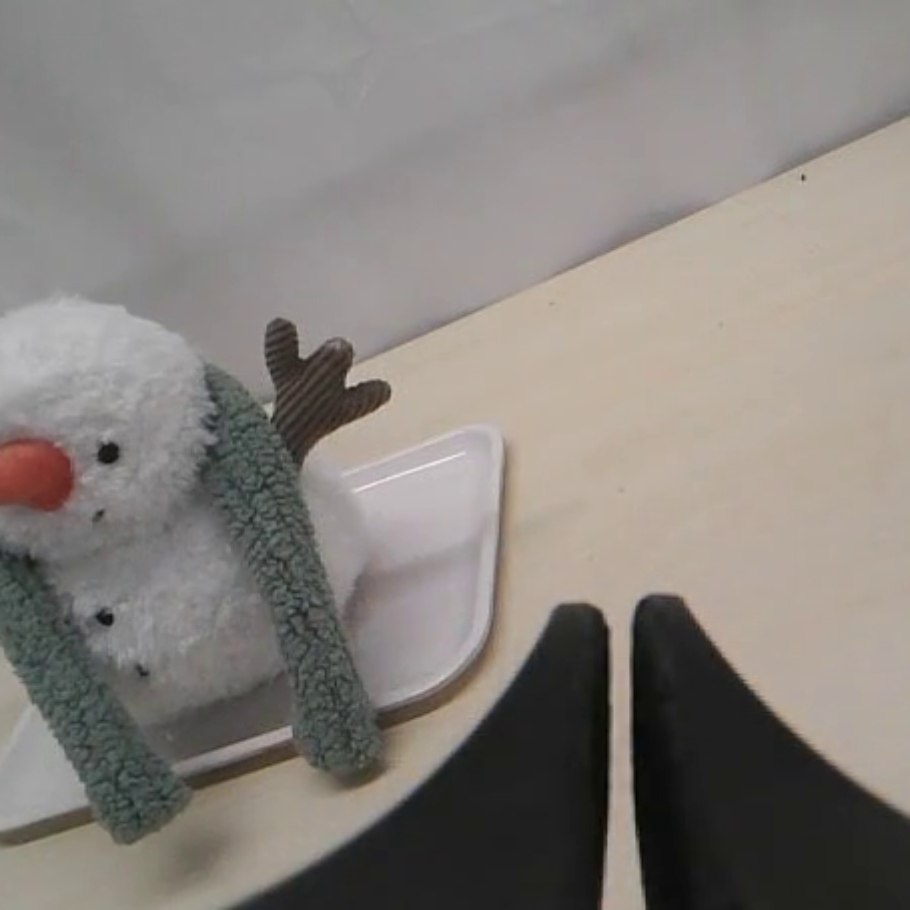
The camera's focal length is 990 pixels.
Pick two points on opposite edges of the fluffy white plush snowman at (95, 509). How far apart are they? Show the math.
True size ~ 17.7 cm
Edges: (40, 302), (153, 722)
Size in pixels = sqrt((153 - 40)**2 + (722 - 302)**2) = 435 px
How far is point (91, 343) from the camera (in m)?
0.37
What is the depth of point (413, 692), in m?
0.40
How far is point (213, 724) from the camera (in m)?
0.44
